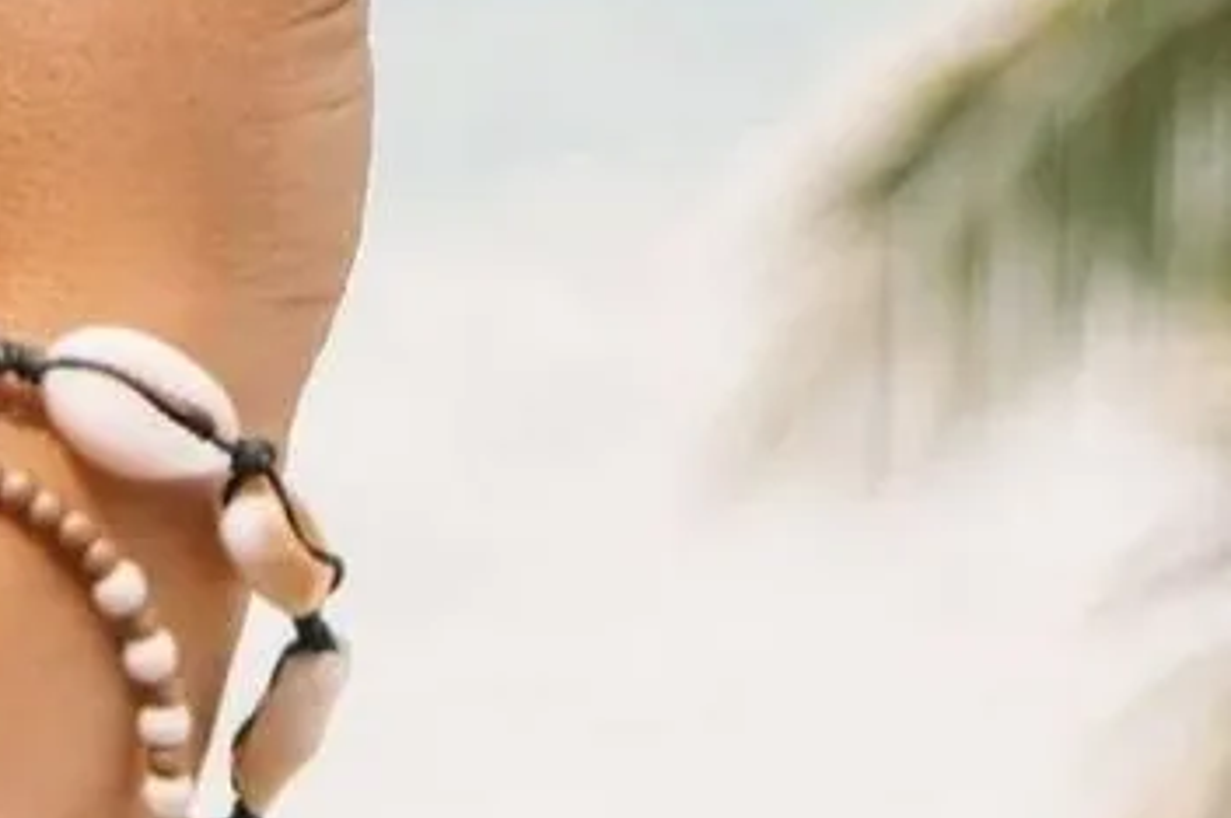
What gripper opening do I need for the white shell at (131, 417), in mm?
12 millimetres
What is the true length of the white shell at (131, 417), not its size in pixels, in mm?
17 millimetres
